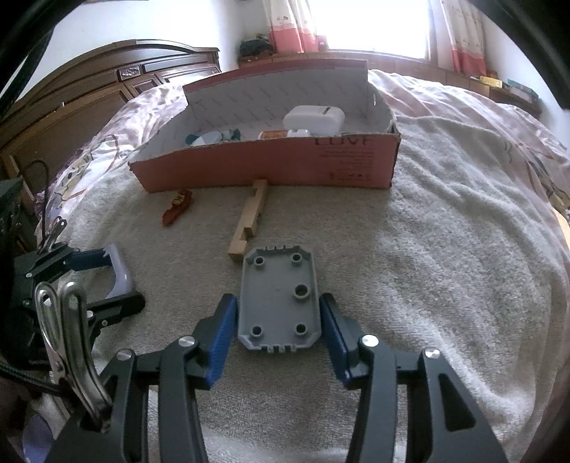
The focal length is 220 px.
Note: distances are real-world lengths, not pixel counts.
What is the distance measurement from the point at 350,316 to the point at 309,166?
0.115m

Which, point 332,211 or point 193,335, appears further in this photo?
point 332,211

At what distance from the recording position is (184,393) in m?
0.050

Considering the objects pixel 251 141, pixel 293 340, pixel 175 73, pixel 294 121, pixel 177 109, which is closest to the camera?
pixel 293 340

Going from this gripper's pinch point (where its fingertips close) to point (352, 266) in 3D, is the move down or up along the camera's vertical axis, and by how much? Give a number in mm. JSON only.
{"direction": "up", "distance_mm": 23}

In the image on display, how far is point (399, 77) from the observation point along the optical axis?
0.363 m

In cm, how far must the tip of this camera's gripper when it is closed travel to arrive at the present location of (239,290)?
2.5

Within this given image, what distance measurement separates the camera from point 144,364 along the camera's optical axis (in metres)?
0.062

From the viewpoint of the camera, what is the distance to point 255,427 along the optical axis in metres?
0.083

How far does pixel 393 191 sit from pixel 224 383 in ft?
0.609

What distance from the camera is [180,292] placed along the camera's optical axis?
0.141m

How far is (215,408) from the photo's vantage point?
3.59 inches

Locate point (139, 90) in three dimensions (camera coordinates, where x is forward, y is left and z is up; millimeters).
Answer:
(798, 745, 844)

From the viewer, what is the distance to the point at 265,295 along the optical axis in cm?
12.3

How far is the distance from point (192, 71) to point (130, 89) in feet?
2.212

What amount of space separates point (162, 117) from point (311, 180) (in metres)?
0.625

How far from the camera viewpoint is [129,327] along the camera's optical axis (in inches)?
5.11

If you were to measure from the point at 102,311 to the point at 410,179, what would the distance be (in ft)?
0.899

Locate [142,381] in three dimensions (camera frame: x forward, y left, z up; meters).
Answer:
(0.059, 0.050, -0.052)

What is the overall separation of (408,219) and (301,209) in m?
0.083

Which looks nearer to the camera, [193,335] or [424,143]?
[193,335]

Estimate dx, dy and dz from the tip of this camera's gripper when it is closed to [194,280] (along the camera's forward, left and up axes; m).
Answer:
(0.016, 0.058, 0.011)

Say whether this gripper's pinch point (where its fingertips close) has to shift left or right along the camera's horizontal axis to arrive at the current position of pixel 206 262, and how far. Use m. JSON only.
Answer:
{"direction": "left", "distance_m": 0.051}

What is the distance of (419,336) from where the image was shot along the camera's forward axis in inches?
3.65

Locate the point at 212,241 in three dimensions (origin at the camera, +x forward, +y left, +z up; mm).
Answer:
(164, 48, 2)

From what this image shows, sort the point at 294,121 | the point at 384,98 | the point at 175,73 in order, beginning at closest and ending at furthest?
the point at 294,121 → the point at 384,98 → the point at 175,73
